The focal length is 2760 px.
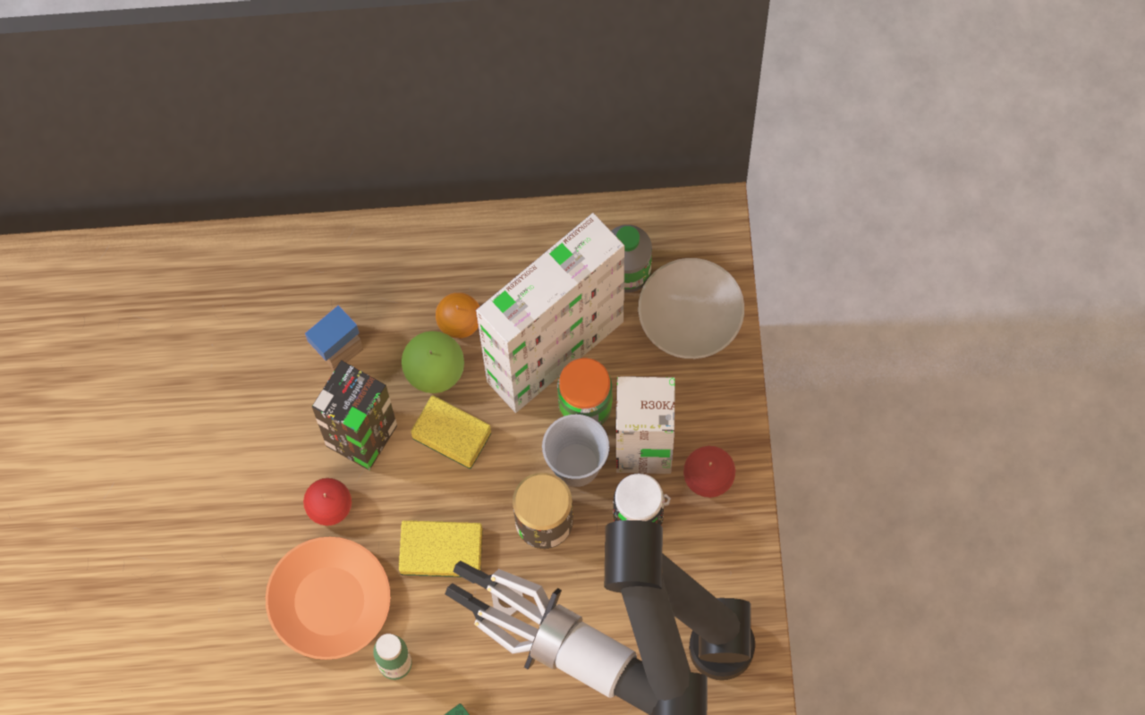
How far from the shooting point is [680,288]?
3.622 m

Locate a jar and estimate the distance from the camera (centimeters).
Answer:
(585, 390), 347.5 centimeters

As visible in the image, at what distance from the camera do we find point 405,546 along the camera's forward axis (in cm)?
350.3

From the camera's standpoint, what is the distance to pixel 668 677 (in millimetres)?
3023

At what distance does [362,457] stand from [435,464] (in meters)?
0.107

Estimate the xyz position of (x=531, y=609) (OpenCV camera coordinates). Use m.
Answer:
(-0.046, 0.283, 3.097)

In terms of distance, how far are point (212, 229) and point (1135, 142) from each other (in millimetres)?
1677

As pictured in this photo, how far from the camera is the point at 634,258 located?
11.587ft

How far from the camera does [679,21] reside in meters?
3.267

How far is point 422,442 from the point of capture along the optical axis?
355.9 centimetres

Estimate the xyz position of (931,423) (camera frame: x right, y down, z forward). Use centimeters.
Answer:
(57.5, 10.5, 441.6)

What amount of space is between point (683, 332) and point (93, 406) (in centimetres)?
77.5

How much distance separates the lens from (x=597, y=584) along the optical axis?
3510mm

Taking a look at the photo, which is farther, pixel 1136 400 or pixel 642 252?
pixel 1136 400

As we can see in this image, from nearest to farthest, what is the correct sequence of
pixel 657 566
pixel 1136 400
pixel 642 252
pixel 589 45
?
pixel 657 566, pixel 589 45, pixel 642 252, pixel 1136 400

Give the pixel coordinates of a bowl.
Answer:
(691, 308)

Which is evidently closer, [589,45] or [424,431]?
[589,45]

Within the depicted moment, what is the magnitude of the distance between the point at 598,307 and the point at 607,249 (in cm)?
15.4

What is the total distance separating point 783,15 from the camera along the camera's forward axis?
4.632 meters
